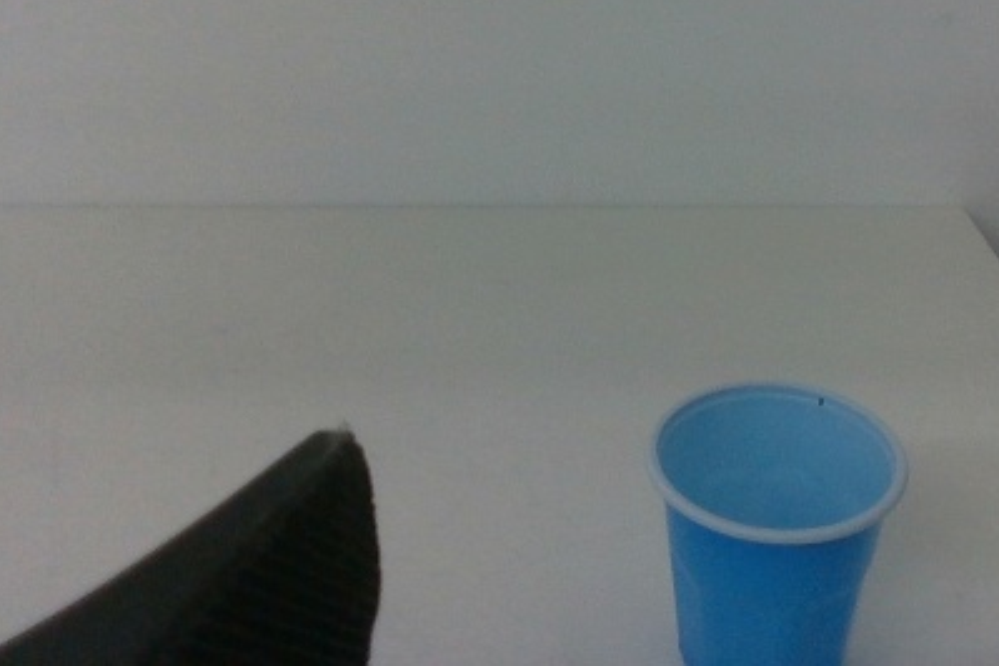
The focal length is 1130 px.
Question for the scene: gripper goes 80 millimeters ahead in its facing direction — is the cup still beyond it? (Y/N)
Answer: Y
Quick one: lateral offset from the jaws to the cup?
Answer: right: 29 millimeters
